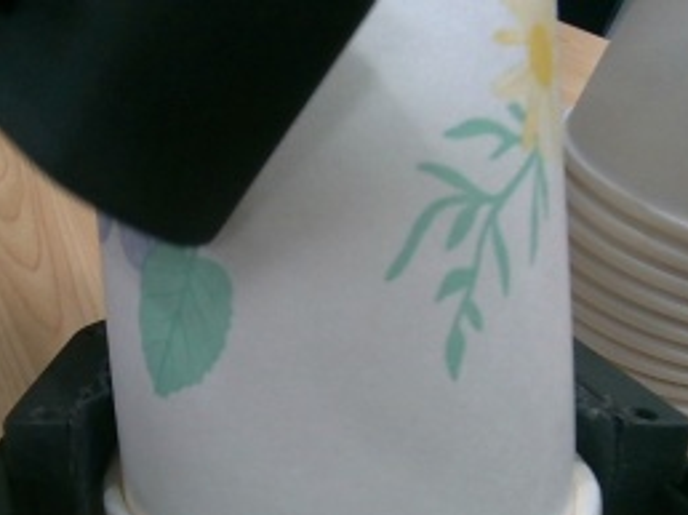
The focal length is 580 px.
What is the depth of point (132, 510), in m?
0.067
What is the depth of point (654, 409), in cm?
6.9
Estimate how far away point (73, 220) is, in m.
0.269
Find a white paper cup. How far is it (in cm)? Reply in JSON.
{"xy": [353, 486], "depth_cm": 5.4}
